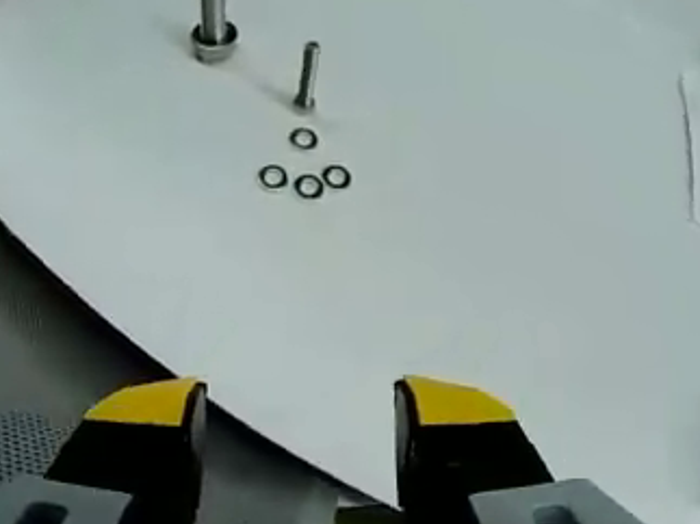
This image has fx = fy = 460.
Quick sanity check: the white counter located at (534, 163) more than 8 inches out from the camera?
yes
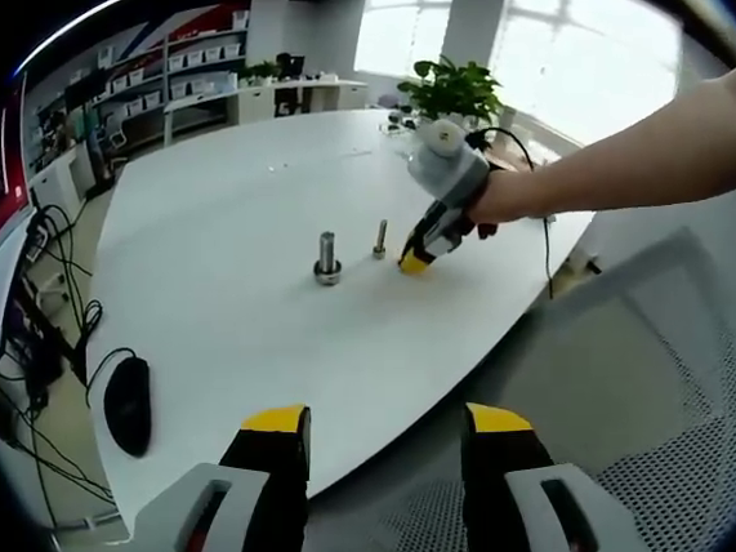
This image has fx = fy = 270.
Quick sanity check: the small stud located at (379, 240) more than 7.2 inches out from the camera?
yes
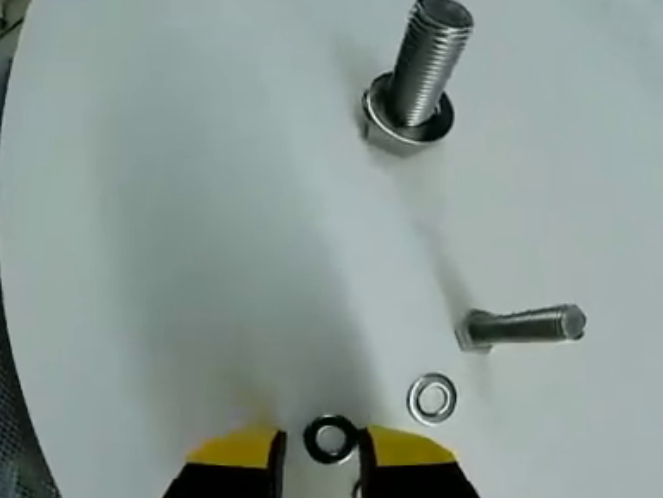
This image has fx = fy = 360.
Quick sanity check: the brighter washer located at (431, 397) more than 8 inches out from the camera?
no
